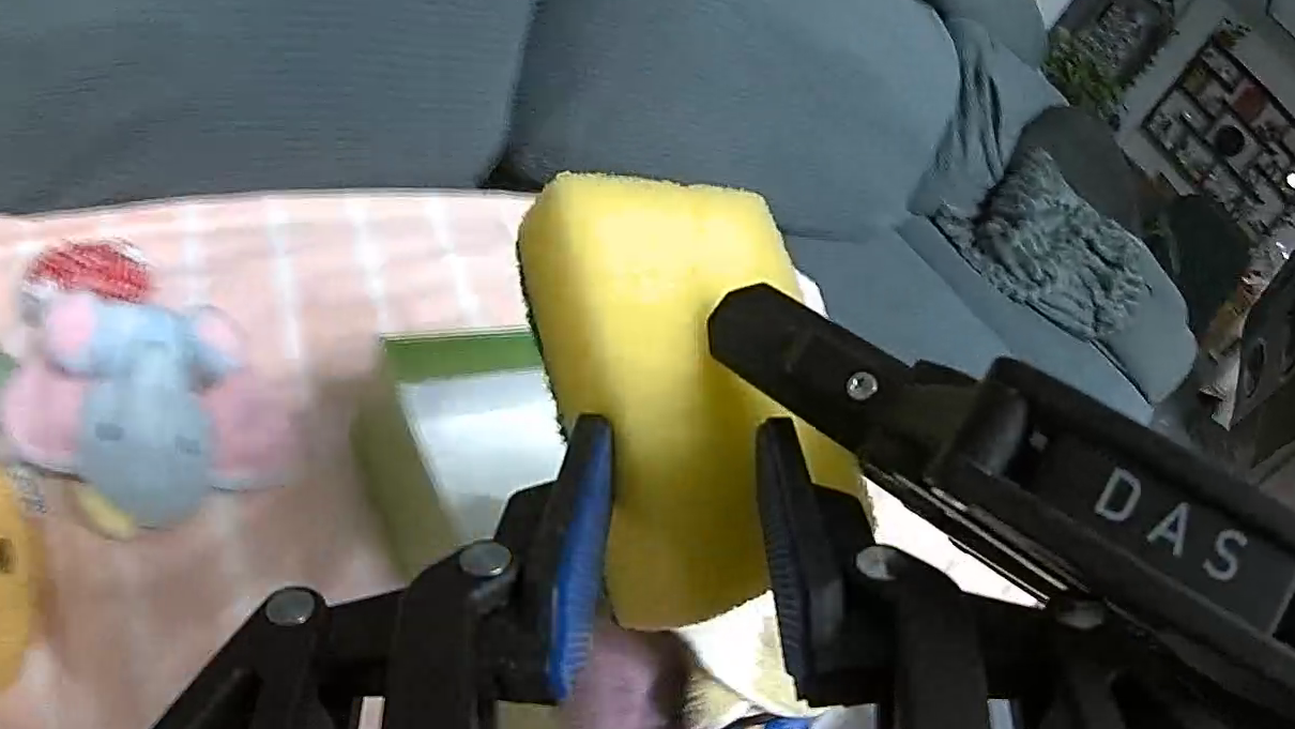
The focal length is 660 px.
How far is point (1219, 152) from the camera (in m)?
3.347
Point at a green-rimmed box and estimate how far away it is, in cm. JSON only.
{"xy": [396, 449], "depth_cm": 22.9}
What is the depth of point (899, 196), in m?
0.874
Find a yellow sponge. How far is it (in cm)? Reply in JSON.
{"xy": [664, 342], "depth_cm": 11.5}
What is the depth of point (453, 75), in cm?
38.6
